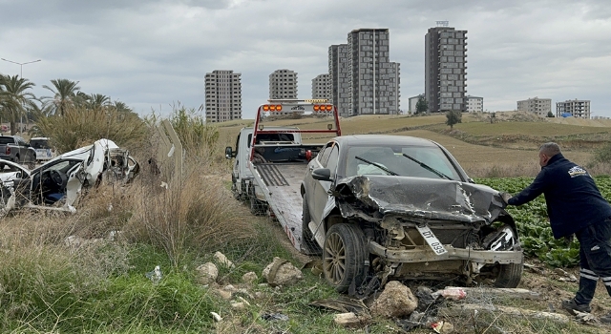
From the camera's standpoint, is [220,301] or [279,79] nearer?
[220,301]

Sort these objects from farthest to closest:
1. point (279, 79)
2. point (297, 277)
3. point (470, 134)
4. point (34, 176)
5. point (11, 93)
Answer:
1. point (470, 134)
2. point (11, 93)
3. point (279, 79)
4. point (34, 176)
5. point (297, 277)

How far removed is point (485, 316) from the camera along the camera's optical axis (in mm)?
5145

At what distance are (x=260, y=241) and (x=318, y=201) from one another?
112 cm

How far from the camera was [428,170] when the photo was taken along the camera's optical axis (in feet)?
23.2

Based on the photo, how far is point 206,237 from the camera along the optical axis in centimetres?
782

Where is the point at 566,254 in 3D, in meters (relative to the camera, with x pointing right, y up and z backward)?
(3.69, -1.23, -8.09)

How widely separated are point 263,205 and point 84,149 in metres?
3.87

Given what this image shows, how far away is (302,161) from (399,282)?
8037mm

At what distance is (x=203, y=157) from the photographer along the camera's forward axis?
433 inches

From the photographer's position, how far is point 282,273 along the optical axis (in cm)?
657

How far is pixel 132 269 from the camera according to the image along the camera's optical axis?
6.31 m

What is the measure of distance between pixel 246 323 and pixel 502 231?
3.05 m

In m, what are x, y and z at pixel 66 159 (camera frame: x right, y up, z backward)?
(-4.70, 0.14, -11.25)

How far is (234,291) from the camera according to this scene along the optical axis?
19.8 ft

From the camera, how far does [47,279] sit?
485 centimetres

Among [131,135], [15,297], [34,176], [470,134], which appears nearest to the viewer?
[15,297]

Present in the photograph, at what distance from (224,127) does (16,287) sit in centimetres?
3137

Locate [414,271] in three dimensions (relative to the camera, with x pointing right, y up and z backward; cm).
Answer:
(117, -111, -610)

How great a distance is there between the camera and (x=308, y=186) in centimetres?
845

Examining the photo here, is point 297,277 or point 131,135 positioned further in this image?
point 131,135

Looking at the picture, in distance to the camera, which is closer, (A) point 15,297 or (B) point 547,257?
(A) point 15,297

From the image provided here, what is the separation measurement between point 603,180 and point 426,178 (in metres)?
17.2
